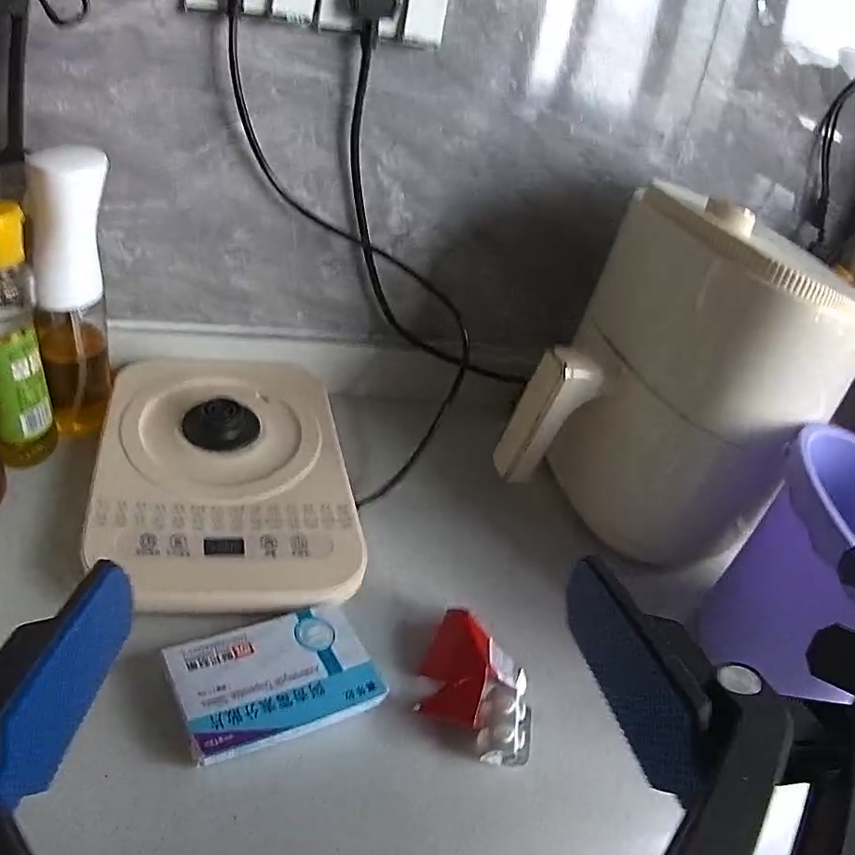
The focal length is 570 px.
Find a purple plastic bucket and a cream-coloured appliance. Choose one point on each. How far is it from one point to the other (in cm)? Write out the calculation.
Purple plastic bucket: at (783, 610), depth ≈ 25.5 cm
Cream-coloured appliance: at (219, 497), depth ≈ 35.3 cm
Gap in the image plane ≈ 35.2 cm
Depth gap = 35.3 - 25.5 = 9.8 cm
Distance = √(gap in the image plane² + depth gap²) = √(35.2² + 9.8²) = 36.5 cm
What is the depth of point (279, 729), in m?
0.24
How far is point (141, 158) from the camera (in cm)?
36.7
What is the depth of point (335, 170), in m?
0.40
